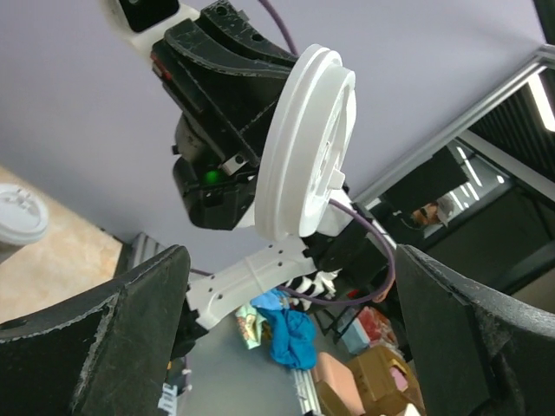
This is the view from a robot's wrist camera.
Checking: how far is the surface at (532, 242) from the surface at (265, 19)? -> around 175.3 inches
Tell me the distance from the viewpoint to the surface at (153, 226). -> around 34.2 inches
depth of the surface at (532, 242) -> around 158.0 inches
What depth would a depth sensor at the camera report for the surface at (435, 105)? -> around 31.6 inches
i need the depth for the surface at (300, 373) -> around 39.3 inches
